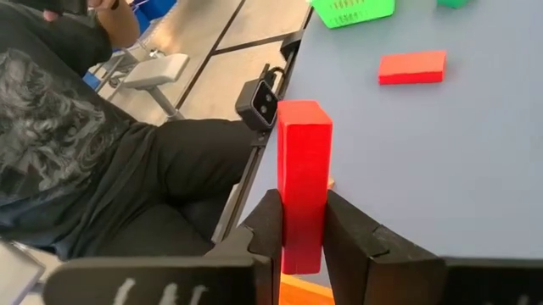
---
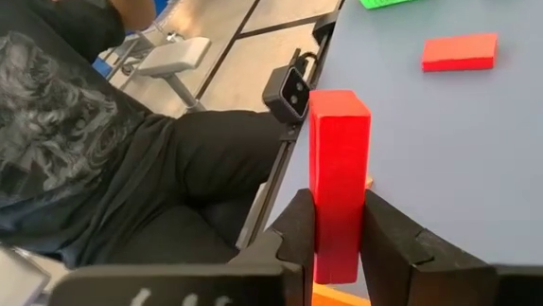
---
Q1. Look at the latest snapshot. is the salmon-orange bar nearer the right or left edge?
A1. right

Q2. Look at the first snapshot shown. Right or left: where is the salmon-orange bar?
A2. right

